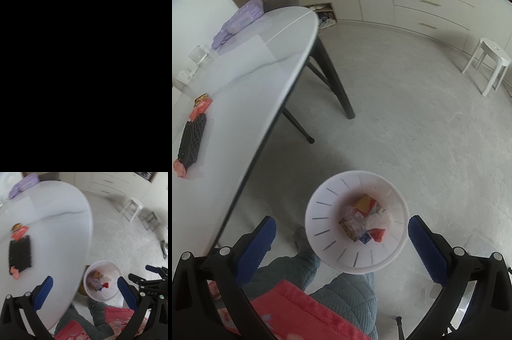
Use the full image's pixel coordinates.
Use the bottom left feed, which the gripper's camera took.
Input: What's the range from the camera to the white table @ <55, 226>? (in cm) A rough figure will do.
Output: 26 centimeters
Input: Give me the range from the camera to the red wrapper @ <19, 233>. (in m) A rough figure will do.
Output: 0.22 meters
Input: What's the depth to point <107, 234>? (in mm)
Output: 1148 millimeters
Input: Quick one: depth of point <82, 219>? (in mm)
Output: 280 millimeters
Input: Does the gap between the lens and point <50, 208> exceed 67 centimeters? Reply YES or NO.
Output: NO
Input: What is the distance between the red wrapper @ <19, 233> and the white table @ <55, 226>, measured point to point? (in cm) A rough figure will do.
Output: 15 centimeters
